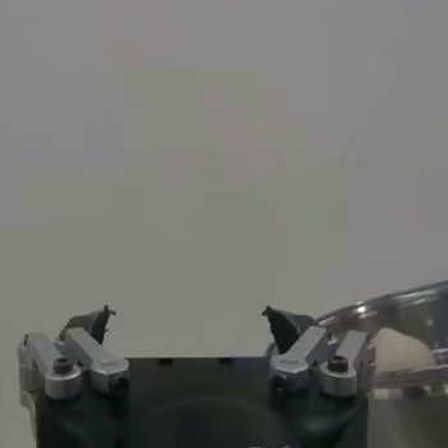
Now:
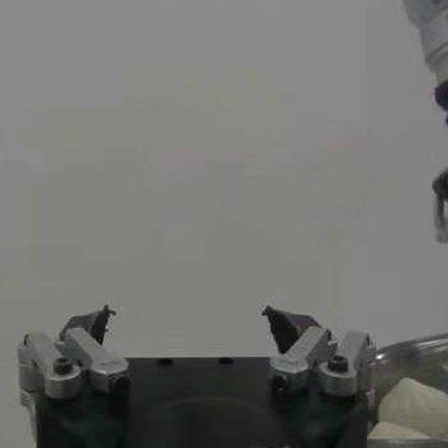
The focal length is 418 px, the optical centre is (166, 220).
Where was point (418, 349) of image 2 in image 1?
[398, 302]
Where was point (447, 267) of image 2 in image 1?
[430, 229]
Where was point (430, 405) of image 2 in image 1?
[408, 352]
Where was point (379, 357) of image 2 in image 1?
[360, 310]
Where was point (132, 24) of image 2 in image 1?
out of view
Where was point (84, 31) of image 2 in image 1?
out of view
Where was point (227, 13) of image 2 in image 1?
out of view
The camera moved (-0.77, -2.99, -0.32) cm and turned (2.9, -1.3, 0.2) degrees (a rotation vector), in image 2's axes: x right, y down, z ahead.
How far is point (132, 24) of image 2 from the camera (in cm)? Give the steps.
Same point in image 1: out of view, so can't triangulate
Depth by eye ≈ 63.4 cm
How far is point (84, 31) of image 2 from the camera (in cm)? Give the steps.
Same point in image 1: out of view, so can't triangulate
Depth by eye ≈ 62.1 cm
